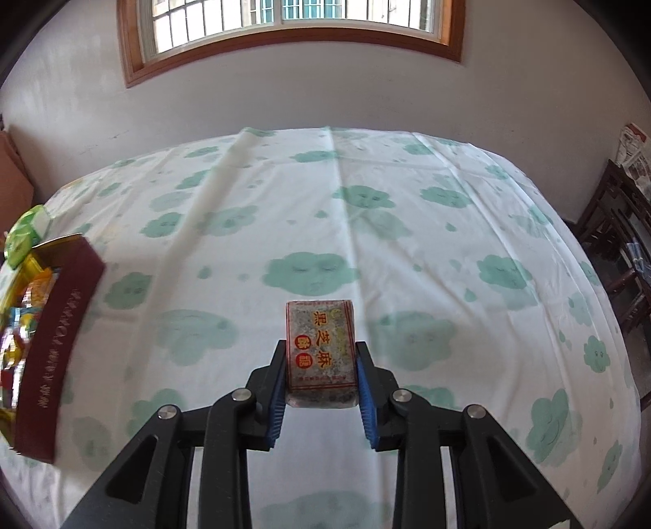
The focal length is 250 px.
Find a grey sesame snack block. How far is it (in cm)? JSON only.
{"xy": [320, 346], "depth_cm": 10.7}
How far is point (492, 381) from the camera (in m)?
0.135
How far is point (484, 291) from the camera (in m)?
0.182
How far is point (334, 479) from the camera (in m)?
0.107
